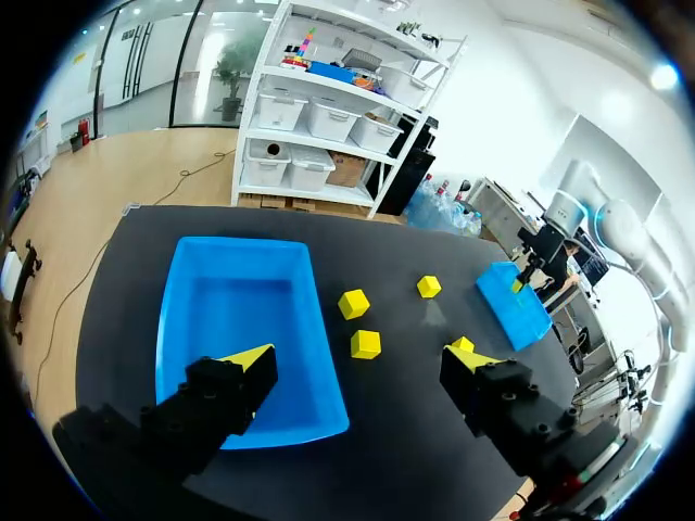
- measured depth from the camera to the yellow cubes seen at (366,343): 28.1 centimetres
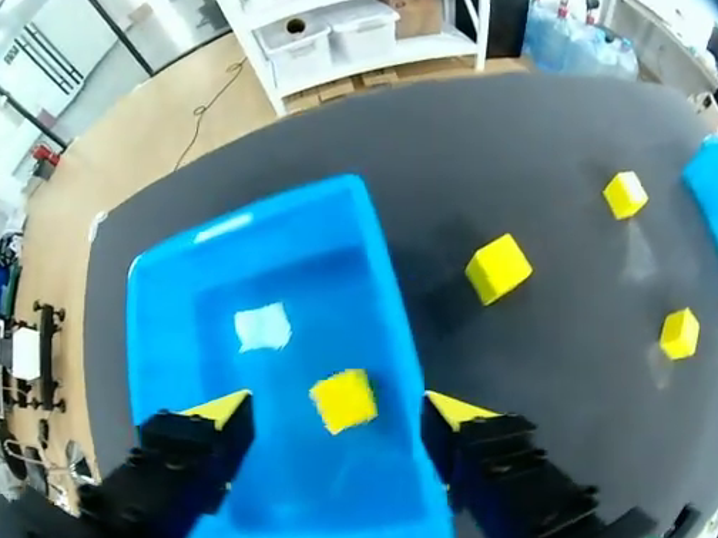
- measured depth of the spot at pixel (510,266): 17.6 centimetres
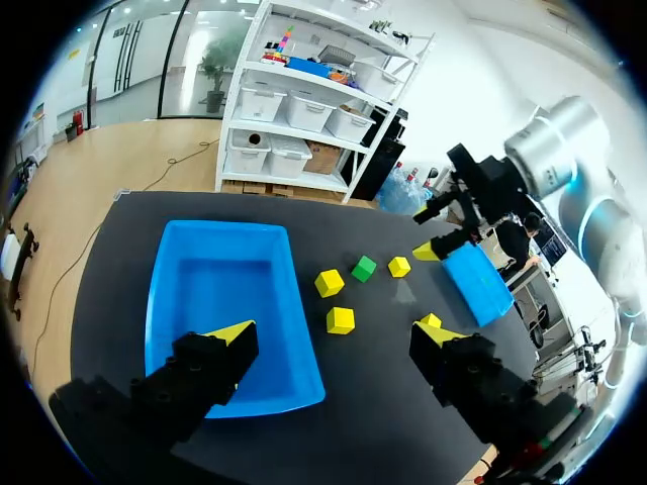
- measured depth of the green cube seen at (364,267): 36.8 centimetres
